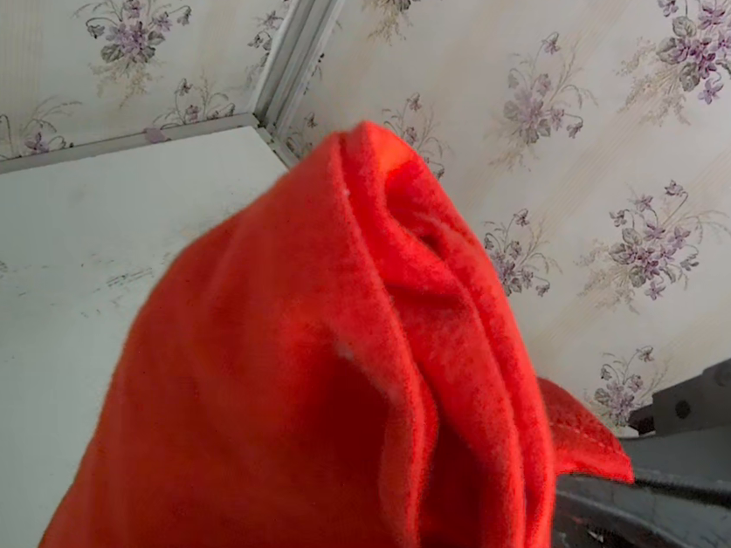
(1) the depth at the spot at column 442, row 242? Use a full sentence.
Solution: The camera sees the spot at column 442, row 242 at a depth of 0.090 m.
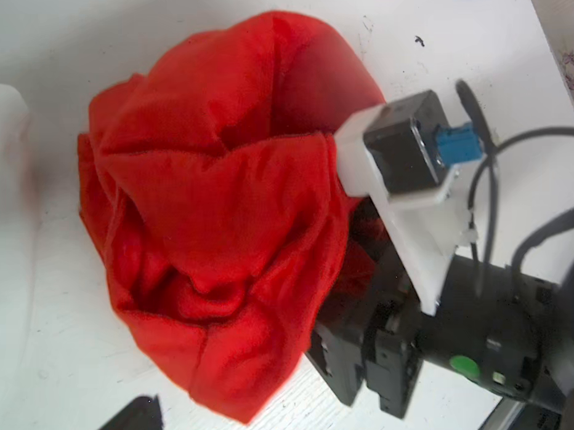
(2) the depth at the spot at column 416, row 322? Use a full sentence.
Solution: The camera sees the spot at column 416, row 322 at a depth of 0.195 m.
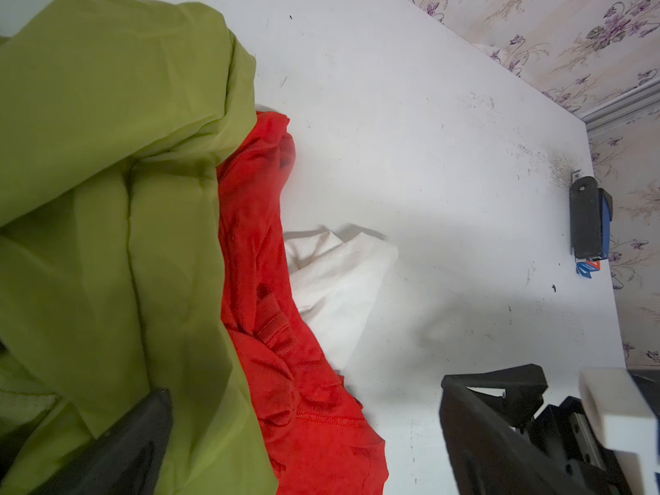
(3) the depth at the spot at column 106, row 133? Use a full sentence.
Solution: The camera sees the spot at column 106, row 133 at a depth of 0.107 m.
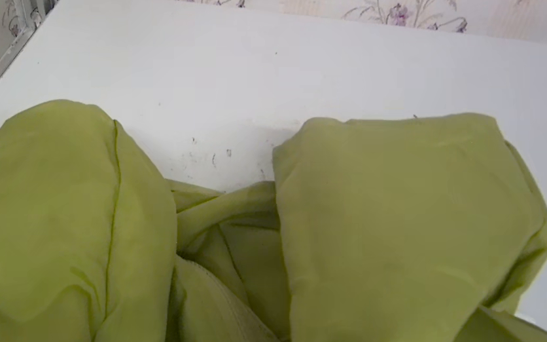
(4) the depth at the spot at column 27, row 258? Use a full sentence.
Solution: The camera sees the spot at column 27, row 258 at a depth of 0.153 m.
